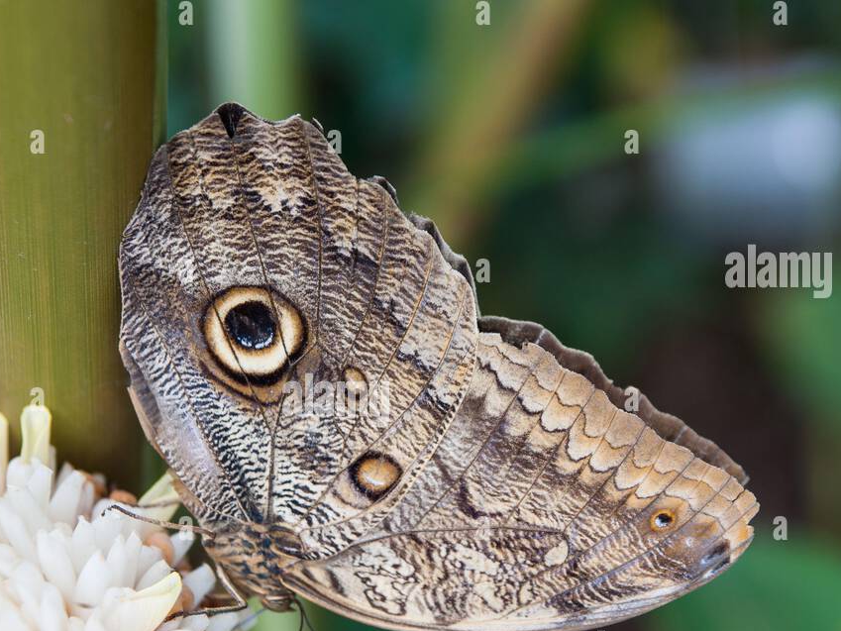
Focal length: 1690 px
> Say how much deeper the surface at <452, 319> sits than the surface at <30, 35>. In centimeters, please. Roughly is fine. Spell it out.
Four centimetres
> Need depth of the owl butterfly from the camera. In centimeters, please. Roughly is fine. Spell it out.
Twenty-three centimetres
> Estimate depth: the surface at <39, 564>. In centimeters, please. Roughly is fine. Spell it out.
Twenty-one centimetres
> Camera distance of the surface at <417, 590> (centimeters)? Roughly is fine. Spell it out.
Twenty-four centimetres
